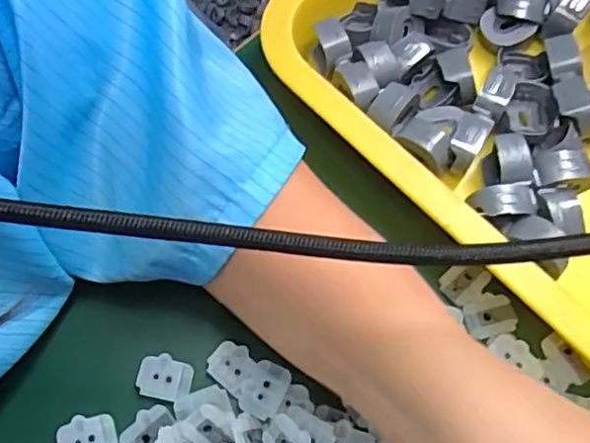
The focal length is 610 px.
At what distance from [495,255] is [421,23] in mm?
189

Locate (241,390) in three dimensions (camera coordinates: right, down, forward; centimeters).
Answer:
(-2.2, 6.7, 24.6)

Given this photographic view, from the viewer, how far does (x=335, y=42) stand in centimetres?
29.7

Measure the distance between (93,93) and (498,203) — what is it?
17.0 cm

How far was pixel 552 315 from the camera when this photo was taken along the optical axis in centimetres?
23.5

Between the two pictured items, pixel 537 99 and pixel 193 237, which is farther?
pixel 537 99

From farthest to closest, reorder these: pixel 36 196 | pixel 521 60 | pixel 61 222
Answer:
pixel 521 60 > pixel 36 196 > pixel 61 222

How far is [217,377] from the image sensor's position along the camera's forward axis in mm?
249

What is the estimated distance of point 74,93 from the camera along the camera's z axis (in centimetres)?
21.4

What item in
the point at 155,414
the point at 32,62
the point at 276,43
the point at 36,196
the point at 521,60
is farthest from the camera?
the point at 521,60

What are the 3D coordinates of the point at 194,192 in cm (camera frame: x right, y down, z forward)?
(-3.5, -1.0, 21.1)

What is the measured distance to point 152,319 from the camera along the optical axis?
0.856 ft

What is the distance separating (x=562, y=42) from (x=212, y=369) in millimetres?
226

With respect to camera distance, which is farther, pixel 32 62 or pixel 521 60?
pixel 521 60

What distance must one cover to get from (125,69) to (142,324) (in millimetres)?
108

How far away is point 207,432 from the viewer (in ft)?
0.77

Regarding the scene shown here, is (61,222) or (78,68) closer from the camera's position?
(61,222)

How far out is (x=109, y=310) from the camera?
261 mm

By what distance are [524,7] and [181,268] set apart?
0.708 ft

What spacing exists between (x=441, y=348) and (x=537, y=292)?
0.246 ft

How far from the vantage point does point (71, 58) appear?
0.21 m

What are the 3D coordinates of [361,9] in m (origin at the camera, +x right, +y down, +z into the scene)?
(0.035, -0.112, 0.319)

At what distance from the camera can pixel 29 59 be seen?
19.1 centimetres
